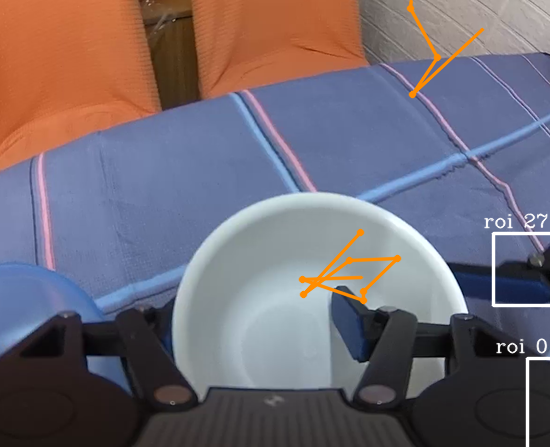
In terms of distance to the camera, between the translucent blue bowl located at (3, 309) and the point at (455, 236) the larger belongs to the point at (455, 236).
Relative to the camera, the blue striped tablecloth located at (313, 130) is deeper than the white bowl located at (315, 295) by 8.1 centimetres.
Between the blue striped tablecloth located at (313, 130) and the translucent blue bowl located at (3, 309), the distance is 21.1 centimetres.
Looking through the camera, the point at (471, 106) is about 27.7 centimetres away.
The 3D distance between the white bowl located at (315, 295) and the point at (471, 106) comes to 25.3 centimetres.
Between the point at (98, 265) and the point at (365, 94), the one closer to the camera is the point at (98, 265).
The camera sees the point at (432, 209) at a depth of 20.7 centimetres.
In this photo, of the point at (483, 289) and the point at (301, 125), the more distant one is the point at (301, 125).
